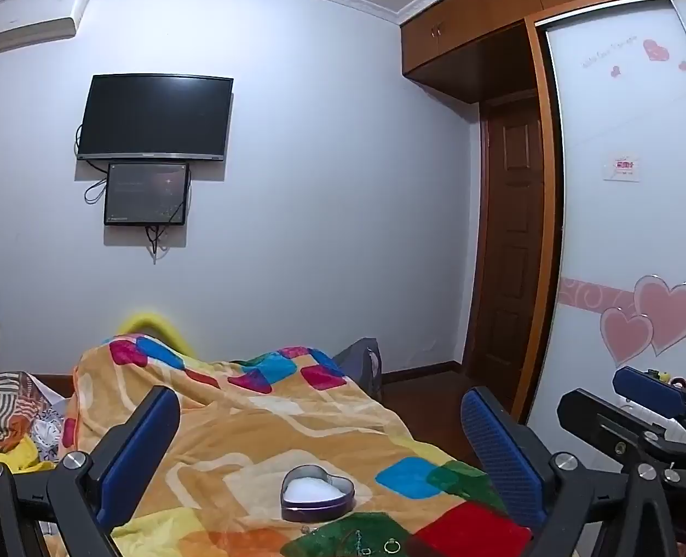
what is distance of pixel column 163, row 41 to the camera 1.234 m
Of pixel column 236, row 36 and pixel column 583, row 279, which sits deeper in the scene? pixel column 236, row 36
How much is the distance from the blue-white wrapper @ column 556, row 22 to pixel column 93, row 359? I can't see the blue-white wrapper here.
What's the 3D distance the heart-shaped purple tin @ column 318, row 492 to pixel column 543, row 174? 2.071 m
